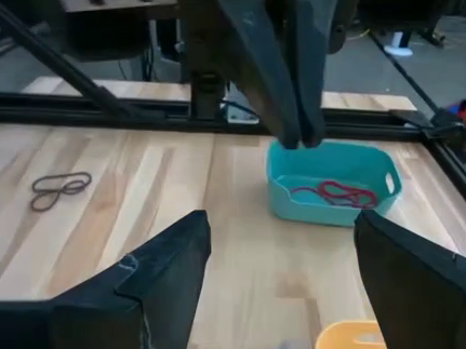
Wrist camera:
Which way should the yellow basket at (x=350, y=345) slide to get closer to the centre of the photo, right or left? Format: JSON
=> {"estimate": "left"}
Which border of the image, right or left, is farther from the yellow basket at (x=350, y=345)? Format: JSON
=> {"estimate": "left"}
